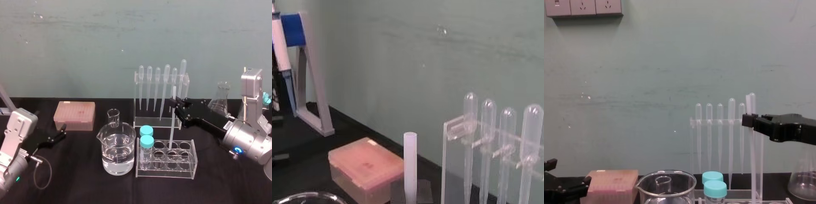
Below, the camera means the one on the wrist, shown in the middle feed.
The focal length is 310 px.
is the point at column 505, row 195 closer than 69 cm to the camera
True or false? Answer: true
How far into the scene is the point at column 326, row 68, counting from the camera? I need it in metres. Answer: 1.463 m
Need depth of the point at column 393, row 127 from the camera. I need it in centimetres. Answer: 116.2 cm
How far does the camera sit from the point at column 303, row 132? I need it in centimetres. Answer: 72.5 cm
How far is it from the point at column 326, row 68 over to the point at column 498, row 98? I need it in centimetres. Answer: 93.4 cm
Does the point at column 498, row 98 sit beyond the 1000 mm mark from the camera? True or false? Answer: false
